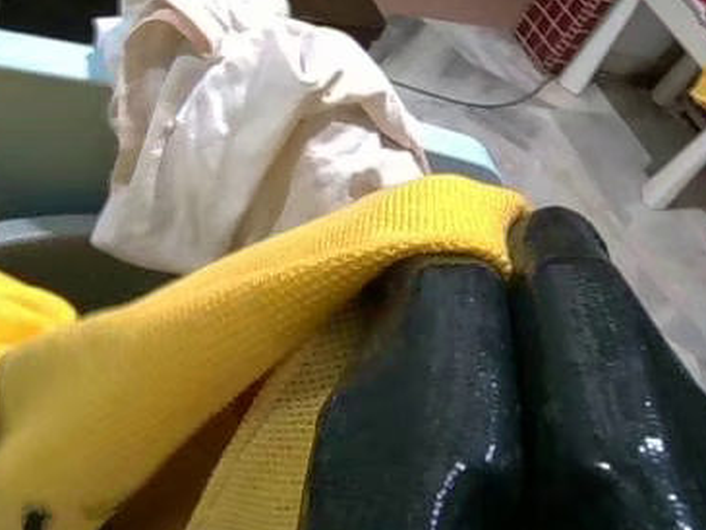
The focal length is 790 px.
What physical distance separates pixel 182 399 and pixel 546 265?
0.155 feet

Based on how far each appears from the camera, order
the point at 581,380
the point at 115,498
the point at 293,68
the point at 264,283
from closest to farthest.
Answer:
the point at 581,380 < the point at 264,283 < the point at 115,498 < the point at 293,68

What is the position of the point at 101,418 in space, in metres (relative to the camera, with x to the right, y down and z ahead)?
(-0.031, 0.019, 0.104)

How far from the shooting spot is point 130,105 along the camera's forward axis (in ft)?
1.210

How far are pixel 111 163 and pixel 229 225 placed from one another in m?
0.079

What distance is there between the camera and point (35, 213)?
41.7 cm

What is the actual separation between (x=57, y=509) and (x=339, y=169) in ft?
0.830

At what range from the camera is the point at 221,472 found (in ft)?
0.324

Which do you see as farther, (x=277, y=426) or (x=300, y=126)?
(x=300, y=126)

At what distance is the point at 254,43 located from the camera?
0.361 m

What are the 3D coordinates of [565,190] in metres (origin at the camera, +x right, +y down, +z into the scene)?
(0.459, -0.160, 1.657)

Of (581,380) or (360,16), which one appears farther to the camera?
(360,16)

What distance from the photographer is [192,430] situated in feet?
0.334

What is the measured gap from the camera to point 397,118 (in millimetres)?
383

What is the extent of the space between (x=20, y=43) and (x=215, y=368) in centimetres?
32.9

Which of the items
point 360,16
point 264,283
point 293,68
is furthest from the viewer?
point 360,16

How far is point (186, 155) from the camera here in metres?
0.368

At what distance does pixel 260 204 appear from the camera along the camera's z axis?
14.39 inches

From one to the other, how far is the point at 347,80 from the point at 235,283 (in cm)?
27.8

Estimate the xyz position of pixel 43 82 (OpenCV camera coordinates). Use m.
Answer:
(-0.138, -0.082, 0.369)

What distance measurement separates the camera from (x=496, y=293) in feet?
0.244

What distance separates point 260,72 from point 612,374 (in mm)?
317

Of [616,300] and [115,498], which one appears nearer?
[616,300]
